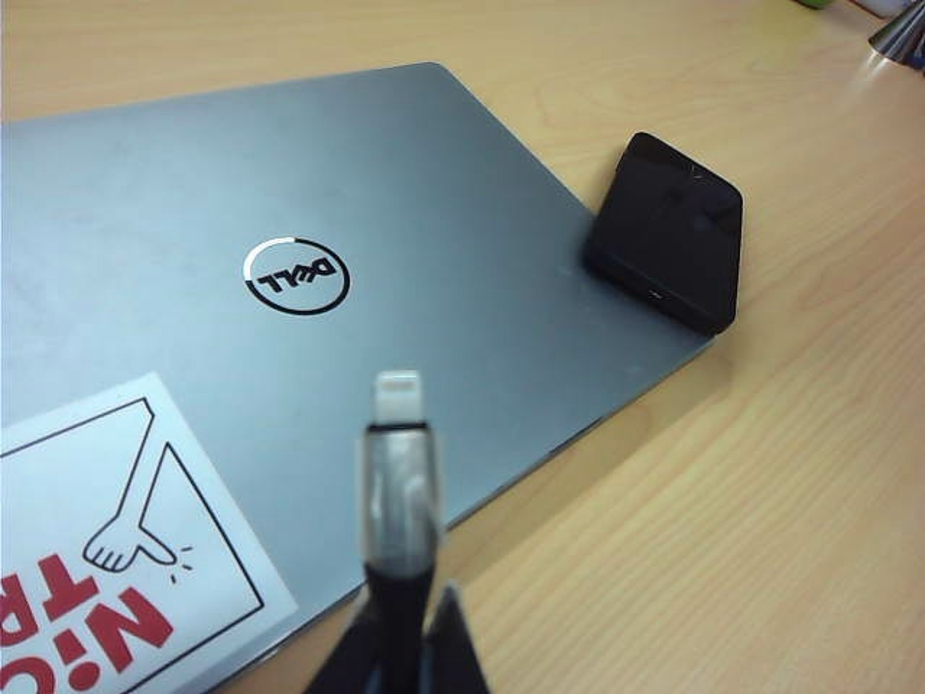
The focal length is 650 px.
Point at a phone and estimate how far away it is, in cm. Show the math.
Location: (667, 232)
Edge pixels: (607, 193), (737, 271)
Size in pixels = sqrt((737 - 607)^2 + (271 - 193)^2) = 152 px
Physical size ≈ 7.9 cm
Distance from the camera = focal length * physical size / size in pixels = 650 * 7.9 / 152 = 33.8 cm
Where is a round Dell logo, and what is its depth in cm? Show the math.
Location: (297, 275)
Edge pixels: (244, 276), (347, 276)
Size in pixels = 347 - 244 = 103 px
Physical size ≈ 3.9 cm
Distance from the camera = focal length * physical size / size in pixels = 650 * 3.9 / 103 = 24.6 cm
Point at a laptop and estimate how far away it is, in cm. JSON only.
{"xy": [262, 246], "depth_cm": 26.2}
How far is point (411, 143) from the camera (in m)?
0.333
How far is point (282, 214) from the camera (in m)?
0.276
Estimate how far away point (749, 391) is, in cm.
33.0
